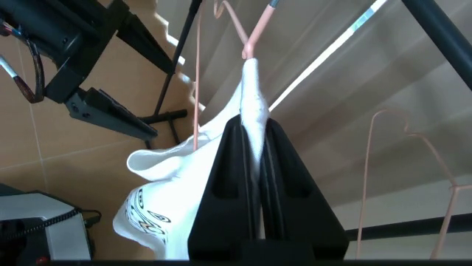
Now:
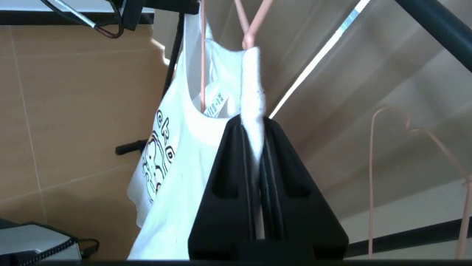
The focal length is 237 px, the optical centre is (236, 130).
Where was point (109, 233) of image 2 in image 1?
[109, 206]
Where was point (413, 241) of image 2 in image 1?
[402, 232]
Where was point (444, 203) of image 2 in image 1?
[429, 199]
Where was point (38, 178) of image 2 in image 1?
[39, 148]
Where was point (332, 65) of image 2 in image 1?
[341, 61]
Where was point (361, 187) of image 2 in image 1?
[354, 178]
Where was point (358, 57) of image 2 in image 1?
[367, 56]
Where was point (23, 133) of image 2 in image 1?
[23, 102]
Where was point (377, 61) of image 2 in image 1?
[384, 62]
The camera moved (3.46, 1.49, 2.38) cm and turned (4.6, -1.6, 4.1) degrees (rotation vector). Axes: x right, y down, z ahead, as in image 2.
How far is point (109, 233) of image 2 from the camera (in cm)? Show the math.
Match in image 1: (109, 206)
Lens distortion: small
Corrected for the turn = (109, 206) rotated by (-4.6, 1.6, -4.1) degrees = (120, 235)
Disparity in x = 120 − 109 = 11 px
Pixels from centre = 120 − 236 = -116 px
Depth = (focal length × move right − pixels from centre × move ahead) ÷ disparity = (237 × 3.46 − (-116) × 2.38) ÷ 11 = (820.02 − (-276.08)) ÷ 11 = 1096.1 ÷ 11 = 99.6 cm
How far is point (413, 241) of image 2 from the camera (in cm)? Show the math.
Match in image 1: (402, 232)
Lens distortion: small
Corrected for the turn = (402, 232) rotated by (-4.6, 1.6, -4.1) degrees = (427, 245)
Disparity in x = 427 − 413 = 14 px
Pixels from centre = 427 − 236 = 191 px
Depth = (focal length × move right − pixels from centre × move ahead) ÷ disparity = (237 × 3.46 − 191 × 2.38) ÷ 14 = (820.02 − 454.58) ÷ 14 = 365.44 ÷ 14 = 26.1 cm
